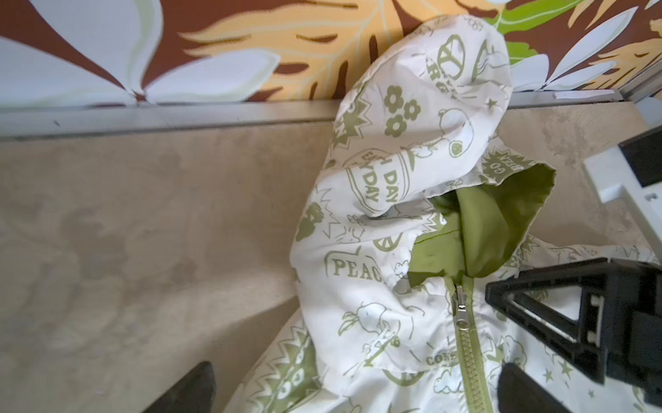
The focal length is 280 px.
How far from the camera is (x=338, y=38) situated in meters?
0.250

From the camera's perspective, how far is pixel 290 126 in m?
0.260

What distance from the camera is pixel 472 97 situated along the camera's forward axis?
199mm

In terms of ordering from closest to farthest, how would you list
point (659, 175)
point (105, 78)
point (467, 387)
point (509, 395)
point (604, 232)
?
point (509, 395)
point (659, 175)
point (467, 387)
point (105, 78)
point (604, 232)

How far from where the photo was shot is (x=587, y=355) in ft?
0.501

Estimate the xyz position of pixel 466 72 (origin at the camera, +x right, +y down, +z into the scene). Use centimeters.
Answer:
(10.1, -9.3, 20.6)

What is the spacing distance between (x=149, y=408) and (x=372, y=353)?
0.137 meters

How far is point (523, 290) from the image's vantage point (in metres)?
0.185

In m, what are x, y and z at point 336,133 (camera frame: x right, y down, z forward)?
(0.004, -0.048, 0.204)

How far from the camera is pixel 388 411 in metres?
0.179

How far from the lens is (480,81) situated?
207 mm

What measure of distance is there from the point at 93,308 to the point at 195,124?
148mm

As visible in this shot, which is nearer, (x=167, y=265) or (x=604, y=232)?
(x=167, y=265)

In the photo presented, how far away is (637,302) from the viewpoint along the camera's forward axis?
0.141m

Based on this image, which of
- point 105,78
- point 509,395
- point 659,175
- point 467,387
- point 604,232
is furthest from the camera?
point 604,232

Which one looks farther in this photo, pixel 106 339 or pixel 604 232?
pixel 604 232

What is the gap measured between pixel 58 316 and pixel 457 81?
0.289 metres

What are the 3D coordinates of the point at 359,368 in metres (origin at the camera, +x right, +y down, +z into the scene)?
(0.019, 0.099, 0.179)

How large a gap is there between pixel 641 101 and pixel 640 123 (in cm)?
10.4

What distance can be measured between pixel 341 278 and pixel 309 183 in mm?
94

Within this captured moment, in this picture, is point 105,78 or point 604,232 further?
point 604,232

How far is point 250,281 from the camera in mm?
203

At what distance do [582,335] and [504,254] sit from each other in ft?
0.284
